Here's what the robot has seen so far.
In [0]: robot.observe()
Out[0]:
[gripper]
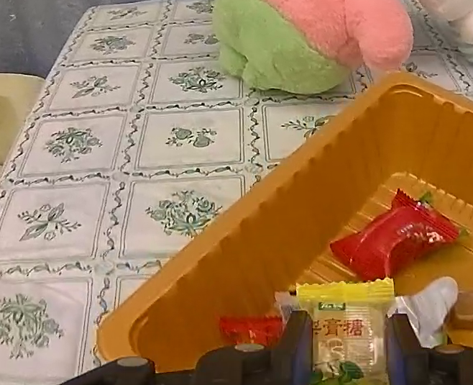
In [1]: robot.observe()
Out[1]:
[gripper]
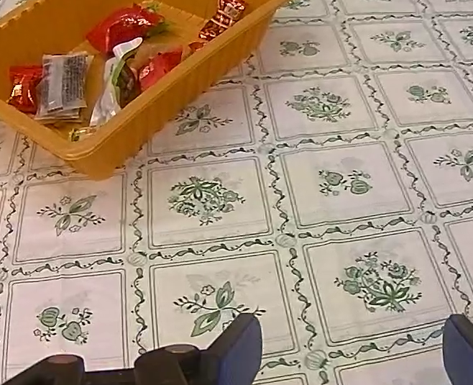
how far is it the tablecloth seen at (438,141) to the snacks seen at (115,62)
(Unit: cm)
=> approx 28.1 cm
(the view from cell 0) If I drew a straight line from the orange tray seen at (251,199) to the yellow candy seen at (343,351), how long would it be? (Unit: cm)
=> Around 15.3 cm.
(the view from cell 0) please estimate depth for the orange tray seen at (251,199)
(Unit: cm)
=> Somewhere near 28.6 cm.
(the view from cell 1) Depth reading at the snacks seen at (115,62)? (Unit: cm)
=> Roughly 45.1 cm from the viewpoint.
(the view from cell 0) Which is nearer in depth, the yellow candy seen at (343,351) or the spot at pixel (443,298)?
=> It's the yellow candy seen at (343,351).
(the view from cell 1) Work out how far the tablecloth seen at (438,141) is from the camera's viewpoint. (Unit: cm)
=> It's 40.8 cm away.
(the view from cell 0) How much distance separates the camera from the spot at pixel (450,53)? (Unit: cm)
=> Approximately 51.0 cm.
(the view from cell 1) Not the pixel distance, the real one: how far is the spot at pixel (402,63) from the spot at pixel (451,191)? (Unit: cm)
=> About 16.3 cm, straight-line.
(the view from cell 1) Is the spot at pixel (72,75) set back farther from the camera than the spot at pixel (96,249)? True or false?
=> True
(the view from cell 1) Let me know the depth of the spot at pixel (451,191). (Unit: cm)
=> Roughly 37.3 cm.
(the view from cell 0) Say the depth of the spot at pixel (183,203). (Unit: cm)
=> It's 37.6 cm away.
